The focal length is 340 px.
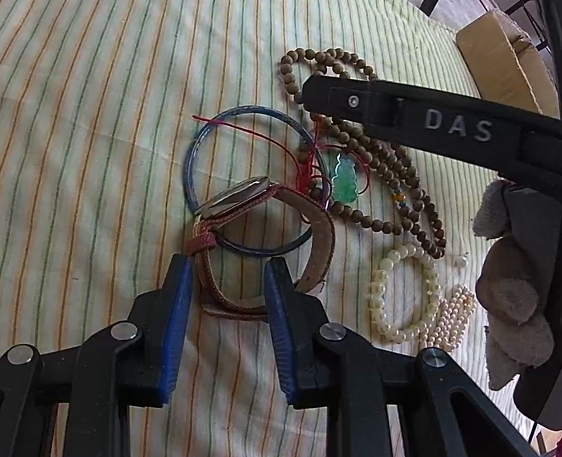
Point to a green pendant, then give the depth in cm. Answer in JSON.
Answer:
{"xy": [344, 181], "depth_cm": 18.0}

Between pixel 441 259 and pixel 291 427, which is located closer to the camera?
pixel 291 427

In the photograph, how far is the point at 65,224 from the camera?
11.2 centimetres

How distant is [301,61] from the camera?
0.187m

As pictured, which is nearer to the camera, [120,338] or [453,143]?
[120,338]

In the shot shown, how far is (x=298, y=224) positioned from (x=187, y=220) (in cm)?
5.4

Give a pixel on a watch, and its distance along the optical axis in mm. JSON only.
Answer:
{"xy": [235, 197], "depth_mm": 130}

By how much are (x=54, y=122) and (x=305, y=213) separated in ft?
0.376

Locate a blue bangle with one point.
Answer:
[193,156]

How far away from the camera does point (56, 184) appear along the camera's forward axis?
0.368 ft

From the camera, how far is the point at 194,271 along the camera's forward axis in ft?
0.441

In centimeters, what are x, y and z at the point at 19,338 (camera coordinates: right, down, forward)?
(-9.5, 4.6, 9.7)

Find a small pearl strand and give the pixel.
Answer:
[450,315]

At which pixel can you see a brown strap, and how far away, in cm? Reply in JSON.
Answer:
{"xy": [217, 290], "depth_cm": 12.9}

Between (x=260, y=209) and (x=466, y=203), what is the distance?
0.179 m

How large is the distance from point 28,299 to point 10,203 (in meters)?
0.038

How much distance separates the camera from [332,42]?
0.204 m

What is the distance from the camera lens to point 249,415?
139mm

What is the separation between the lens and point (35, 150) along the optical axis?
0.356 feet

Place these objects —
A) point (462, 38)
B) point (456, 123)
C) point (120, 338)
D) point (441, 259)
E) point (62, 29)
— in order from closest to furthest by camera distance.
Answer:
point (120, 338) → point (456, 123) → point (62, 29) → point (441, 259) → point (462, 38)

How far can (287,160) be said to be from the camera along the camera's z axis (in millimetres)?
168

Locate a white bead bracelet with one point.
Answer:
(380,301)

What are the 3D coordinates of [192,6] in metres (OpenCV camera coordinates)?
(-0.045, -0.121, 0.156)
